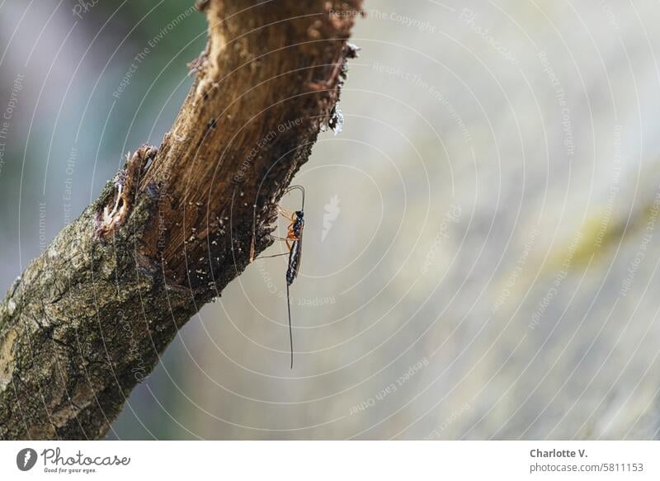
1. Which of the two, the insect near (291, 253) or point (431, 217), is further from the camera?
Point (431, 217).
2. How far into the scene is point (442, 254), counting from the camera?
Approximately 13 cm.
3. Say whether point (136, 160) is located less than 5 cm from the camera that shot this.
No.
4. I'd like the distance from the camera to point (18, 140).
Approximately 11 cm.
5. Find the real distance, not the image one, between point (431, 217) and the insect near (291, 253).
Approximately 4 cm.
